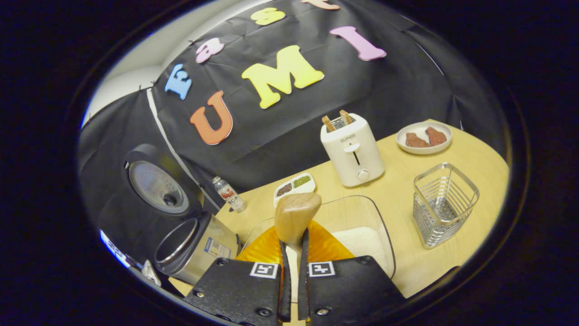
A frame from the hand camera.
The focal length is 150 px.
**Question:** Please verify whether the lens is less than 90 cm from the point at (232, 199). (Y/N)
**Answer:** Y

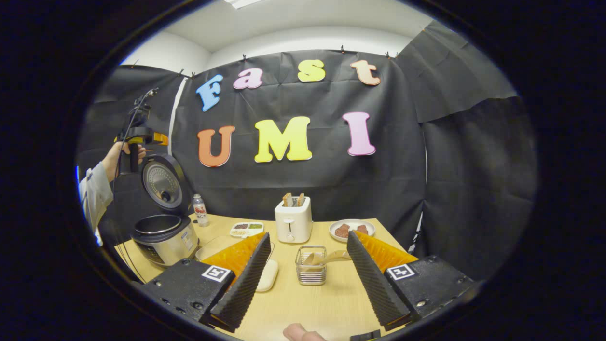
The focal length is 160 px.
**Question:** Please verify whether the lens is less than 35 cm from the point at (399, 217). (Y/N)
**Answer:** N

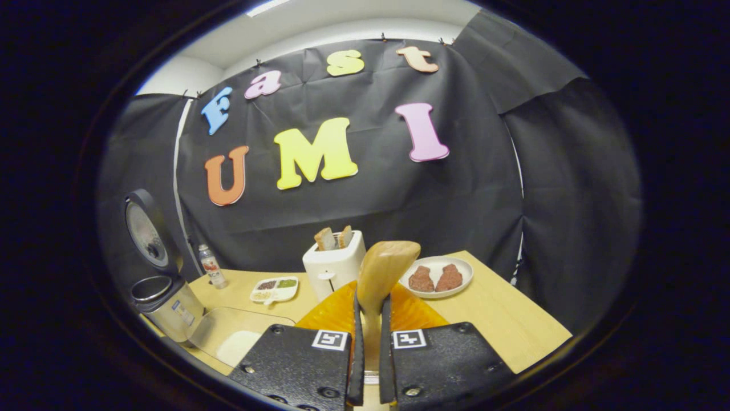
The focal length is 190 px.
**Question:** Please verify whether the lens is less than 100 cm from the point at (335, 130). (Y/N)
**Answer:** Y

